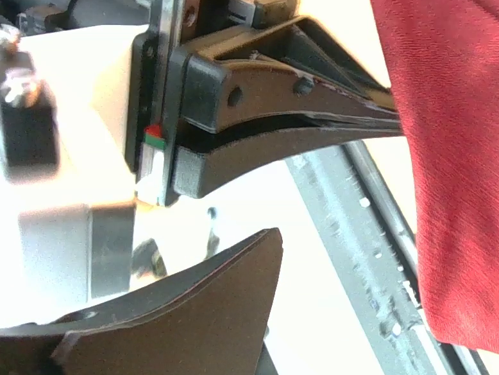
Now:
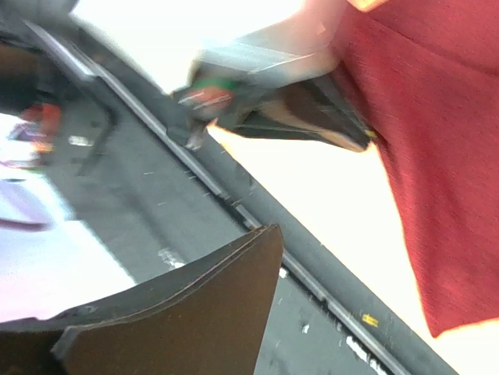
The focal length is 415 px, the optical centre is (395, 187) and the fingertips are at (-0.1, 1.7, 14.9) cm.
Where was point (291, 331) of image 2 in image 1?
[369, 252]
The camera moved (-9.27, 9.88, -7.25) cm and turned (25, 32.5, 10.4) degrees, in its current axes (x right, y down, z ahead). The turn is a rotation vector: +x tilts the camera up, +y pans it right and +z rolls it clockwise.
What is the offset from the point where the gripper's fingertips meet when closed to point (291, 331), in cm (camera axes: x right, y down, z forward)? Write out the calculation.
In image 1: (369, 252)
Lens distortion: small
Corrected for the turn = (369, 252) rotated by (-25, -32.5, -10.4) degrees = (92, 555)
Parallax in y = 555 - 331 = 224 px
Pixels from centre = 555 - 187 = 368 px
Depth = (focal length * move down - pixels from centre * move ahead) / parallax = (415 * 9.88 - 368 * (-7.25)) / 224 = (4100.2 - (-2668)) / 224 = 6768.2 / 224 = 30.2 cm
Right of the camera = (x - centre x) * depth / focal length = (291 - 395) * 30.2 / 415 = -7.6 cm
Down from the camera = (y - centre y) * depth / focal length = (331 - 187) * 30.2 / 415 = 10.5 cm
Offset = (right, down, depth) - fingertips = (-7.6, 10.5, 30.2) - (-0.1, 1.7, 14.9) = (-7.5, 8.8, 15.3) cm
Is that point where the fingertips would close? no
